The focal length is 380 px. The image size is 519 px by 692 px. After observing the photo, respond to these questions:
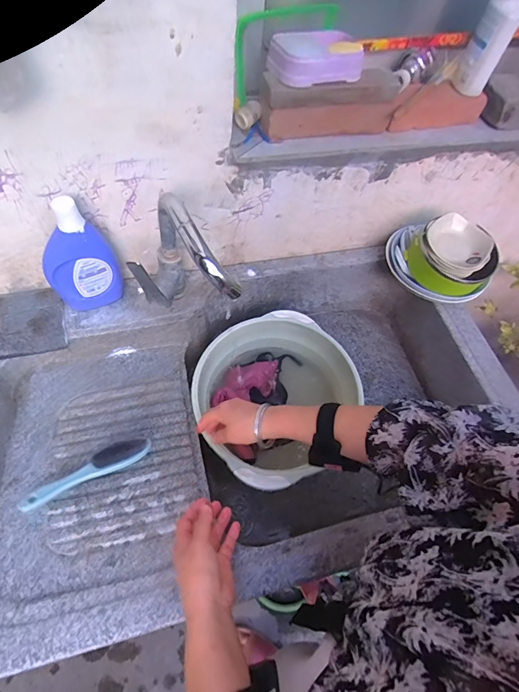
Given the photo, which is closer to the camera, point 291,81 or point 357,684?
point 357,684

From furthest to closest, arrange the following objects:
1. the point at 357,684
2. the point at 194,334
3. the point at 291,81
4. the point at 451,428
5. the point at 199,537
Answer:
the point at 194,334 > the point at 291,81 > the point at 199,537 > the point at 451,428 > the point at 357,684

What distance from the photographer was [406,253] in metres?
0.721

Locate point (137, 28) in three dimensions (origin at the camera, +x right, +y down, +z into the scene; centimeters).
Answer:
(-13.2, -34.4, 40.6)

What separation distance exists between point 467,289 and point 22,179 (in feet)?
2.326

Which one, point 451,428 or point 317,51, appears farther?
point 317,51

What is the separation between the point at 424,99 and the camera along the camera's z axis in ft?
1.983

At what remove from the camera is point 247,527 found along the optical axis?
2.221 ft

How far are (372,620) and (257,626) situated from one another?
992mm

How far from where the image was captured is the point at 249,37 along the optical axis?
0.546 metres

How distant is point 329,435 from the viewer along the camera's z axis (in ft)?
1.484

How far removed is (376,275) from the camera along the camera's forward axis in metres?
0.815

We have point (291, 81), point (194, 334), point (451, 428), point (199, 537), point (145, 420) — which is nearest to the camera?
point (451, 428)

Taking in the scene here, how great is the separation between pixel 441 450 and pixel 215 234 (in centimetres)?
50.5

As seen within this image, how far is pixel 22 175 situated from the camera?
50.4 cm

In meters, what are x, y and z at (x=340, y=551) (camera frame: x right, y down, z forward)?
(0.108, 0.273, 0.500)

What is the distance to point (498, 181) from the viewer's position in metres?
0.729

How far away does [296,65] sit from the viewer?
1.618 feet

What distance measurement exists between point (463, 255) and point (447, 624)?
1.954 feet

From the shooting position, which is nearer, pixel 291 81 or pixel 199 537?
pixel 199 537

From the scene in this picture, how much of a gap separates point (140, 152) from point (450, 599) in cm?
58.9

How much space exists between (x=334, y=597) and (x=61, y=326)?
0.571 metres

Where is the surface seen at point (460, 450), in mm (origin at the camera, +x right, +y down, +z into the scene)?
(187, 97, 348)
